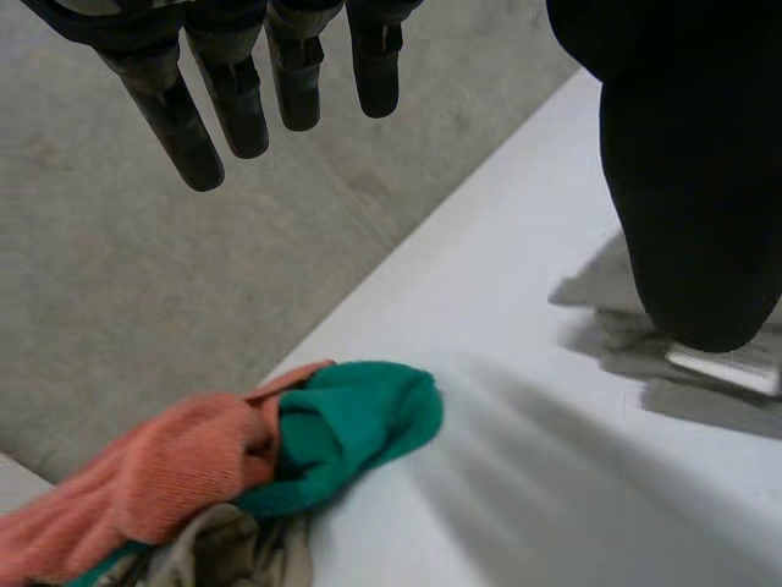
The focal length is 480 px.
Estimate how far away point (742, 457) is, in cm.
18.9
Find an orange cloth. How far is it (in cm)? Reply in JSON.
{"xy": [210, 446], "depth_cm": 25.7}
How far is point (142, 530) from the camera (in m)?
0.237
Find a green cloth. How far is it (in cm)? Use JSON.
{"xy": [359, 415], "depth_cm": 33.8}
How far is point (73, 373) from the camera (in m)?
0.638
